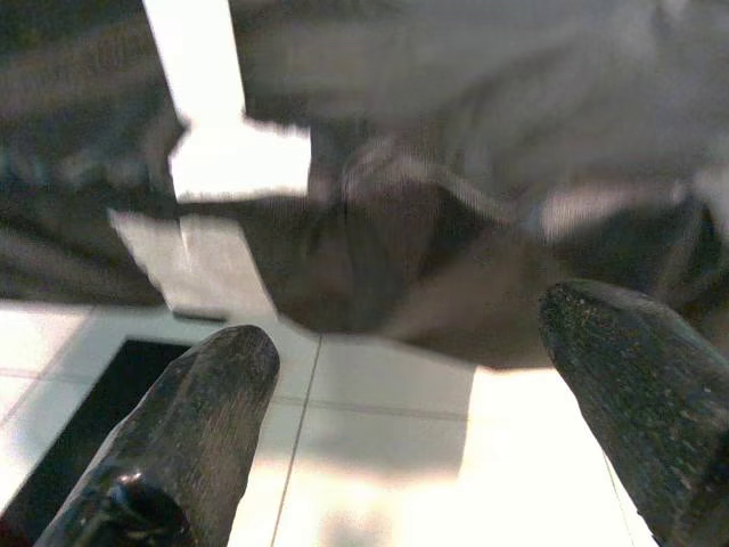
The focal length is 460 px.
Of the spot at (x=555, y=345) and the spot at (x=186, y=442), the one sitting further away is the spot at (x=555, y=345).
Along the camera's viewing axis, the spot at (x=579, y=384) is 9 centimeters out.
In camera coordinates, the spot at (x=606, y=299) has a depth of 8 centimeters.
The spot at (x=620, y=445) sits 7 centimeters from the camera.
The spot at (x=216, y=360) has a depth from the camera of 8 centimeters.
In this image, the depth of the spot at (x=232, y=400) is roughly 8 centimeters.
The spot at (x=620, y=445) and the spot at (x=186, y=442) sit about 7 centimeters from each other.
